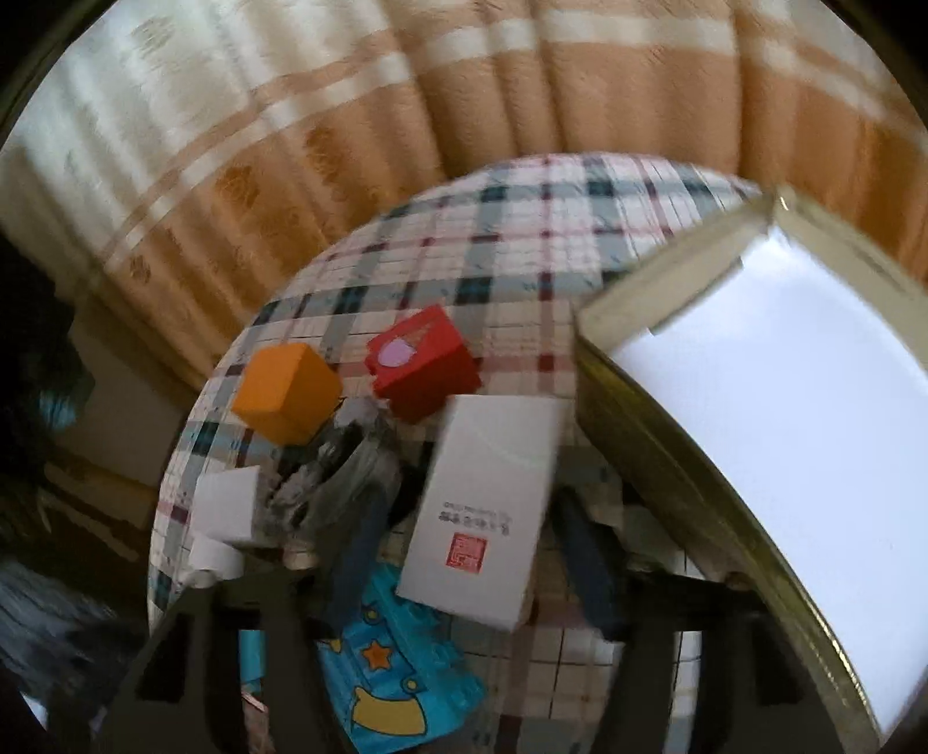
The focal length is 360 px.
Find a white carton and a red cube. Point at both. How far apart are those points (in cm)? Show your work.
White carton: pixel (486, 511), depth ~ 11.0 cm
Red cube: pixel (424, 365), depth ~ 14.0 cm
Difference across the image ~ 5.4 cm
Depth difference = 14.0 - 11.0 = 3.0 cm
Distance = sqrt(difference across the image**2 + depth difference**2) = sqrt(5.4**2 + 3.0**2) = 6.2 cm
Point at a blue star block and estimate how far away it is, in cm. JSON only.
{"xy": [395, 690], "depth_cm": 7.8}
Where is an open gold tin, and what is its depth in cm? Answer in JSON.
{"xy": [632, 417], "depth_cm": 9.4}
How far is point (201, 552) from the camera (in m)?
0.122
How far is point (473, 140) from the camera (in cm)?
30.9
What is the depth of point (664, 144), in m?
0.246
